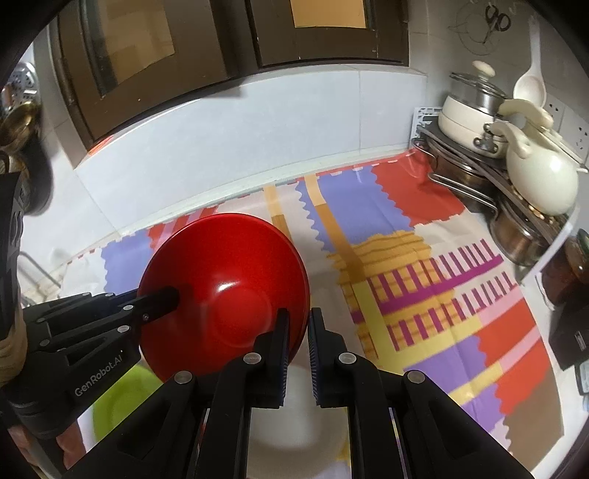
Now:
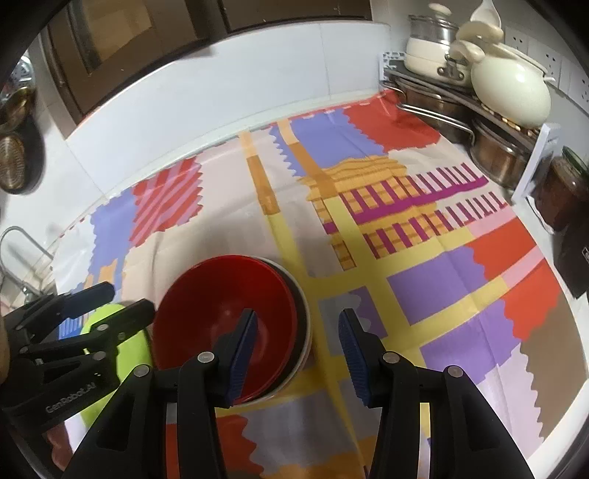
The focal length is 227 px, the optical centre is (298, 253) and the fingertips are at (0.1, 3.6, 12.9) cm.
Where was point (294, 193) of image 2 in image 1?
[324, 273]
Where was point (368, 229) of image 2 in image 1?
[392, 320]
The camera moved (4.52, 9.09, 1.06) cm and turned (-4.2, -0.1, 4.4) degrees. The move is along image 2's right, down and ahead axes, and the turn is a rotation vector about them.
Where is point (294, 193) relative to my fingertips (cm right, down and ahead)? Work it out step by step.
In image 1: (324, 273)
Lens distortion: small
Without the rotation = (324, 273) rotated by (4.2, 0.1, -4.4) degrees = (325, 254)
Parallax in y = 254 - 193 = 61 px
Pixels from centre = 254 - 253 = 1 px
Depth = (focal length * move down - pixels from centre * move ahead) / parallax = (227 * 9.09 - 1 * 1.06) / 61 = (2063.43 - 1.06) / 61 = 2062.37 / 61 = 33.8 cm
Right of the camera ≈ -0.6 cm
Down from the camera ≈ -9.1 cm
Offset = (right, down, depth) - fingertips = (-0.6, -9.1, 33.8) - (0.1, 3.6, 12.9) = (-0.7, -12.7, 20.9) cm
Between the fingers? no
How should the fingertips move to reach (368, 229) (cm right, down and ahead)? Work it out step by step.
In image 1: (392, 320)
Lens distortion: too large to triangulate
Depth by eye ≈ 27.6 cm
Right of the camera ≈ 8.9 cm
Down from the camera ≈ -3.0 cm
Offset = (right, down, depth) - fingertips = (8.9, -3.0, 27.6) - (0.1, 3.6, 12.9) = (8.8, -6.6, 14.7) cm
Between the fingers? no
